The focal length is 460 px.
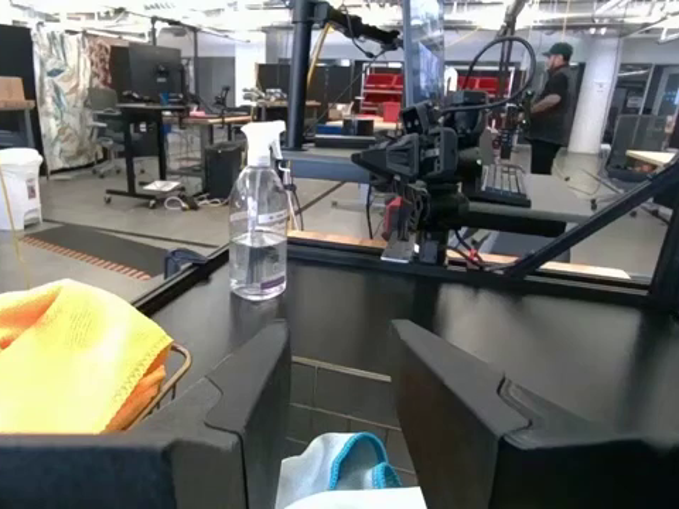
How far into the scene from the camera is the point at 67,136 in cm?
499.9

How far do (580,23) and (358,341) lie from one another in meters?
5.18

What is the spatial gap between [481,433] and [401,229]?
0.86 metres

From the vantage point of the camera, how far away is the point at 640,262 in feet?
10.80

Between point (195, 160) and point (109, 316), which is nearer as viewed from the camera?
point (109, 316)

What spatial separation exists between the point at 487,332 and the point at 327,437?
0.41m

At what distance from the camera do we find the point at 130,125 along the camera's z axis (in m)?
4.33

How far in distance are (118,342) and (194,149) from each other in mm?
5483

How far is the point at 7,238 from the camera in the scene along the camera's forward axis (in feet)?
10.61

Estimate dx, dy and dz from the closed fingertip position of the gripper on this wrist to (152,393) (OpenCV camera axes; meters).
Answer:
(-0.109, 0.060, 0.145)

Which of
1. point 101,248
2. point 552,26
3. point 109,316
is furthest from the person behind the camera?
point 552,26

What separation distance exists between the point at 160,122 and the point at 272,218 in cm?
424.9

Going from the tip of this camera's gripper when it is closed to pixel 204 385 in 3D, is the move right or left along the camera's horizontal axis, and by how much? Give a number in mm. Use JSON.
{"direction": "left", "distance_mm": 22}

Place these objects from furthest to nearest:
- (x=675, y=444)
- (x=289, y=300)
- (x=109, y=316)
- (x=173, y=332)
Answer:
(x=289, y=300) → (x=173, y=332) → (x=109, y=316) → (x=675, y=444)

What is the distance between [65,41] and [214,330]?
563.2cm

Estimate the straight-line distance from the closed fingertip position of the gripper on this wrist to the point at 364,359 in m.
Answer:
0.46

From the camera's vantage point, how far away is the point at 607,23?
4595 millimetres

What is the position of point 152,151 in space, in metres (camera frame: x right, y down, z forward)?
(-2.099, -1.147, 4.956)

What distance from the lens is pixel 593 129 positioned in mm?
4826

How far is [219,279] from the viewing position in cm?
74.8

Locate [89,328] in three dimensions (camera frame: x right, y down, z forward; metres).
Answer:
(-0.126, 0.037, 0.220)

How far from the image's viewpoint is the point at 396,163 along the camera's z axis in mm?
660

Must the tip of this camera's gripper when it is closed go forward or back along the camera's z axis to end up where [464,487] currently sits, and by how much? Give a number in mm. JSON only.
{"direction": "back", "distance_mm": 40}

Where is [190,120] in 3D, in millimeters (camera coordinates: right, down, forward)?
(-1536, -1372, 4589)

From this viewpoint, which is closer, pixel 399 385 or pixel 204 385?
pixel 204 385

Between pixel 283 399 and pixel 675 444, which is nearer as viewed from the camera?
pixel 675 444

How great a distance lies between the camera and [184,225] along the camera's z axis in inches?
151.65
